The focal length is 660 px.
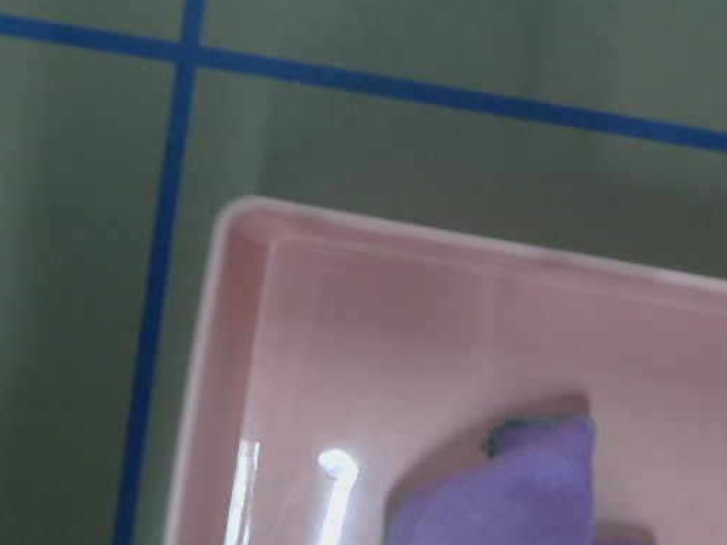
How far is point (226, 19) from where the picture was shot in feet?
1.080

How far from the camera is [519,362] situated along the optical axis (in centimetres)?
33.9

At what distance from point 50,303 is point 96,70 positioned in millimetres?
120

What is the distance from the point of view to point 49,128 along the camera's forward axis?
0.328m

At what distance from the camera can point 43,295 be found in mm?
331

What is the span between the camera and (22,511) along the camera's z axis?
336mm

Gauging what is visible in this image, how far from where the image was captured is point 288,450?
335mm

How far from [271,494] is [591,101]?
0.259 metres

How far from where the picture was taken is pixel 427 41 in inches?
13.14

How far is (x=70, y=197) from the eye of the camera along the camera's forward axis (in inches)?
12.97

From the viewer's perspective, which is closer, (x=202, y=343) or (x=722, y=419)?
(x=202, y=343)

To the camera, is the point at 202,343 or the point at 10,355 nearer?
the point at 202,343

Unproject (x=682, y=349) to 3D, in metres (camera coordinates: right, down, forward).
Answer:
(0.164, 0.040, 0.342)

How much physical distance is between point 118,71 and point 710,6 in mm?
303

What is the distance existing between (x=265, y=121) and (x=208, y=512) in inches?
7.42

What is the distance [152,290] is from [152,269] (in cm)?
1.1

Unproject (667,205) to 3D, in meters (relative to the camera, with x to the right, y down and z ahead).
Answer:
(0.157, -0.034, 0.343)

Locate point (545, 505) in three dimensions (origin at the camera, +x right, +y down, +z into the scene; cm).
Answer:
(8.0, 10.2, 29.0)

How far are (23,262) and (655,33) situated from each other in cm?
34.2

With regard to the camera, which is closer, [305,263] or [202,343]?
[202,343]

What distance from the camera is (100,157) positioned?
32.9 cm
